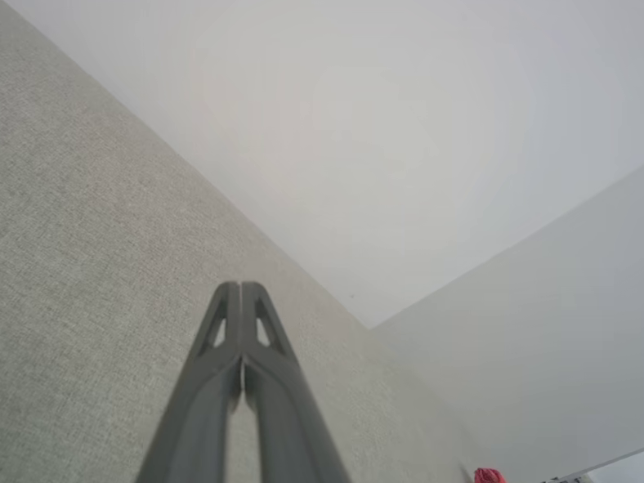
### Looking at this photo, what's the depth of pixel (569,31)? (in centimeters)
60.3 cm.

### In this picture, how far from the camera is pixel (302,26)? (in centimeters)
Maybe 55.6 cm.

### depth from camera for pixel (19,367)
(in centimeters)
15.6 cm from the camera.

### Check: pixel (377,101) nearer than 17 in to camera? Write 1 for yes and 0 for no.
0

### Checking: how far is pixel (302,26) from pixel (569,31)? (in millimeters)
Close to 369 mm.

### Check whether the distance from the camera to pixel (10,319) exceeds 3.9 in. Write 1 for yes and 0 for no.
1

